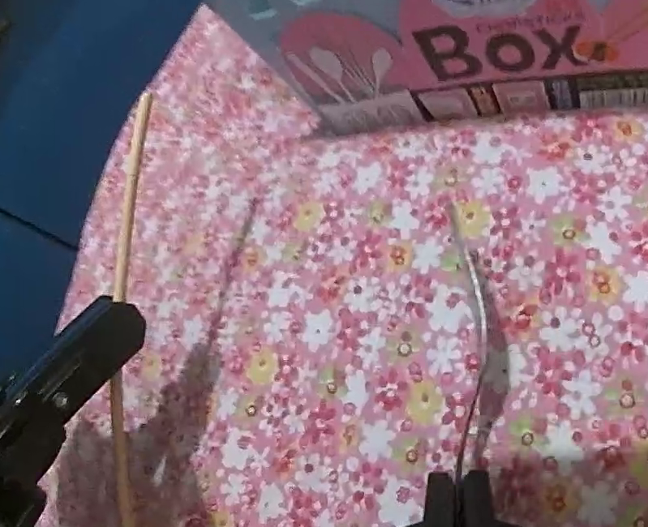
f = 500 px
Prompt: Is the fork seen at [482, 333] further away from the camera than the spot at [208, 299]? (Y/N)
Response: N

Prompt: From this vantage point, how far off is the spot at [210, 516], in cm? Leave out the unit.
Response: 16.8

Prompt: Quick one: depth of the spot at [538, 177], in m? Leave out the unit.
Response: 0.152

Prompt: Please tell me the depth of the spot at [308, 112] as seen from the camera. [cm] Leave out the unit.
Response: 24.5

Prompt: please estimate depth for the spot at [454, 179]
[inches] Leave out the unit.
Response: 6.8

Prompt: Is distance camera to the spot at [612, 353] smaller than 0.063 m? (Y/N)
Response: N

